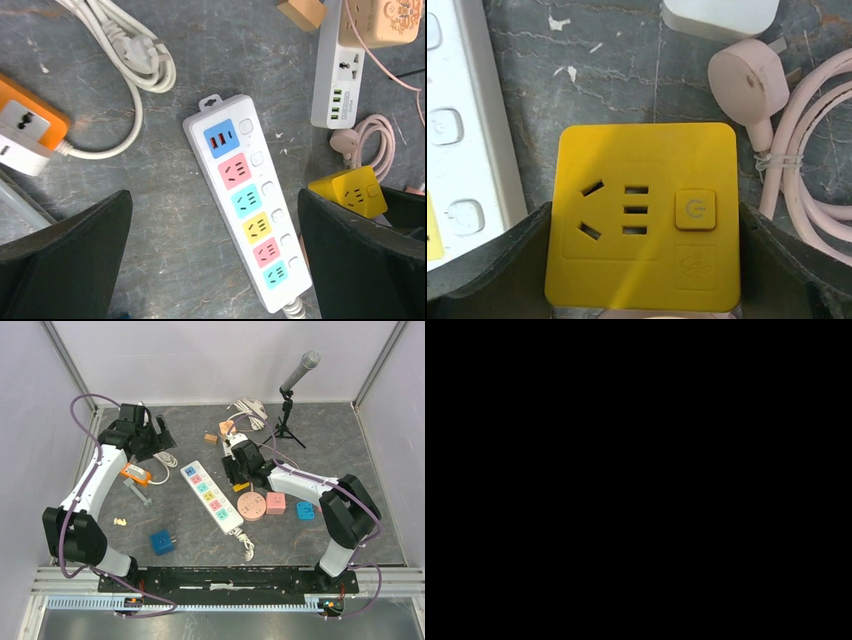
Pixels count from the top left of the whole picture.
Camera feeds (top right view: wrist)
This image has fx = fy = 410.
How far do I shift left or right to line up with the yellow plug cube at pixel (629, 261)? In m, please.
left by 0.005
